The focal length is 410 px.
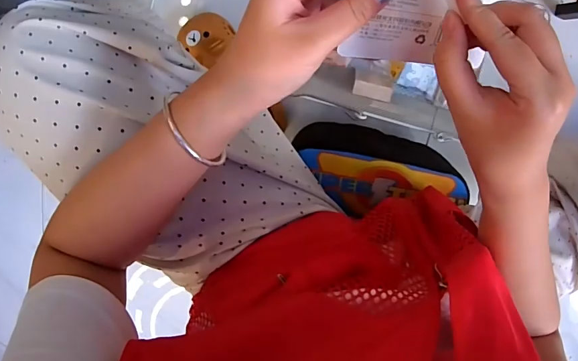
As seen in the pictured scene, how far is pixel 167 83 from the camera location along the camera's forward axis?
0.37 meters

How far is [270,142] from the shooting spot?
462mm

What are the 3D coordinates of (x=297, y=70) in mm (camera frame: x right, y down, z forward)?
(5, -63, 230)

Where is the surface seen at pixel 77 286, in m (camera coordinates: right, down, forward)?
(-0.165, 0.084, 0.283)

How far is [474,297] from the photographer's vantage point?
0.727 feet

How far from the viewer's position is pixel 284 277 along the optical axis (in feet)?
1.11

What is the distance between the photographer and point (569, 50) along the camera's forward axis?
637 mm

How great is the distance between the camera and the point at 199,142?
0.27 metres

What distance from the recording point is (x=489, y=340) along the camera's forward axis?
8.03 inches

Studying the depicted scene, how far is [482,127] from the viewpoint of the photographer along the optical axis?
0.20m

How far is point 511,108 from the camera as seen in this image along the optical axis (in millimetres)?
182

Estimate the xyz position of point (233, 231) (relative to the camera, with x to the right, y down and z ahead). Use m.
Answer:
(-0.052, 0.048, 0.387)
